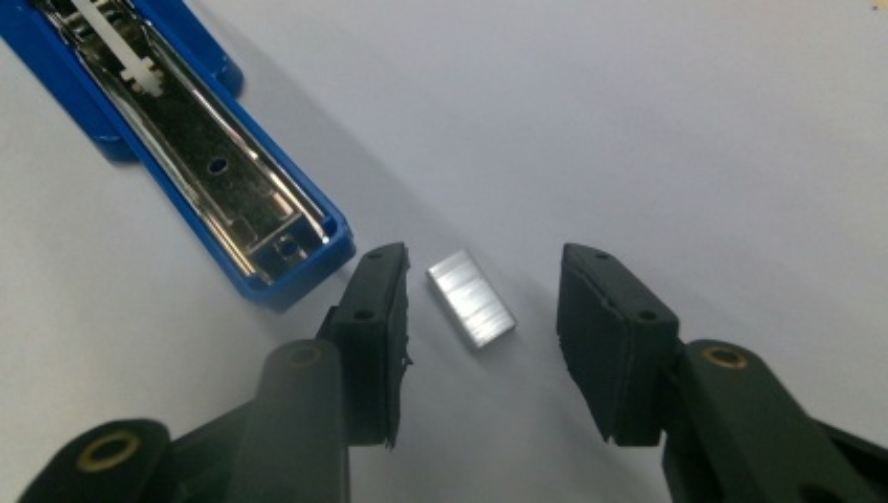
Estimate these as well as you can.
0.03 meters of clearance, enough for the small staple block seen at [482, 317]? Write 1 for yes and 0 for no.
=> 1
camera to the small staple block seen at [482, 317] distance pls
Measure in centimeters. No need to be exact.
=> About 12 centimeters.
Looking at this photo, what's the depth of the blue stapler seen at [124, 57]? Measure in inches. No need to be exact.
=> About 5 inches.
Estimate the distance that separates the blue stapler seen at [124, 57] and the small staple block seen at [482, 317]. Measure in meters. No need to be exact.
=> About 0.11 meters.
